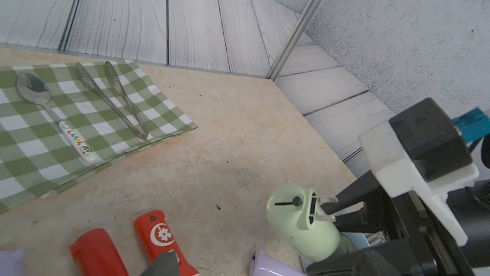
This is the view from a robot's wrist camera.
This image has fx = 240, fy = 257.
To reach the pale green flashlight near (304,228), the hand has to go right.
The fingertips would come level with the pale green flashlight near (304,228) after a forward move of 65 mm.
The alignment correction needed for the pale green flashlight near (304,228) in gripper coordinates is 31 mm right and 60 mm down.
